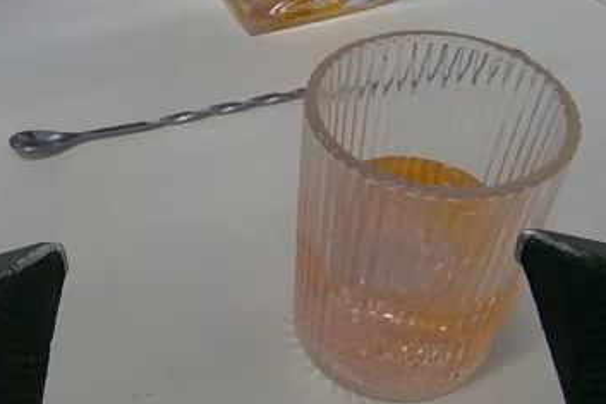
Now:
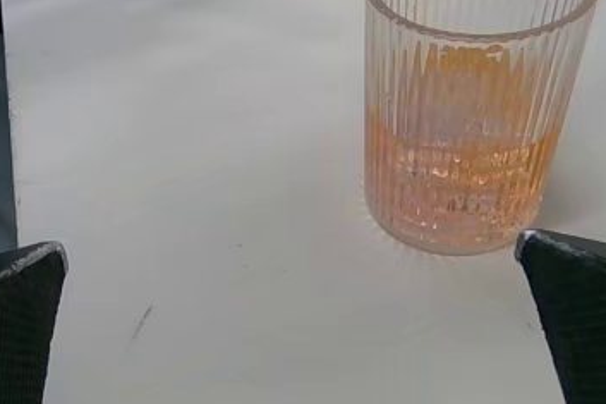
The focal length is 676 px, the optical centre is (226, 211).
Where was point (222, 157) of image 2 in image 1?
[122, 266]
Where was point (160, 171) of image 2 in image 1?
hidden
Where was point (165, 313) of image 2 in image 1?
out of view
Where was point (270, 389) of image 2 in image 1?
out of view
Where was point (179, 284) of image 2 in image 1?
out of view
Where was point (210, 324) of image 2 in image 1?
out of view
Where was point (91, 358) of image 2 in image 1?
out of view
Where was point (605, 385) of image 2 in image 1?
on the gripper
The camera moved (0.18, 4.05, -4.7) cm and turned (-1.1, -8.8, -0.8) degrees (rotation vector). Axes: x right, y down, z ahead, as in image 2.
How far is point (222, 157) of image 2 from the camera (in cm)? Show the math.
In image 1: (122, 266)
Lens distortion: small
Corrected for the turn = (122, 266) rotated by (1.1, 8.8, 0.8) degrees = (226, 252)
Disparity in y = 252 - 157 = 95 px
Pixels from centre = 252 - 211 = 41 px
Depth = (focal length * move down - pixels from centre * move ahead) / disparity = (676 * 4.05 - 41 * (-4.7)) / 95 = (2737.8 - (-192.7)) / 95 = 2930.5 / 95 = 30.8 cm
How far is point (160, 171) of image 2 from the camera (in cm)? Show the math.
In image 1: hidden, so can't triangulate
Depth by eye: about 31.0 cm
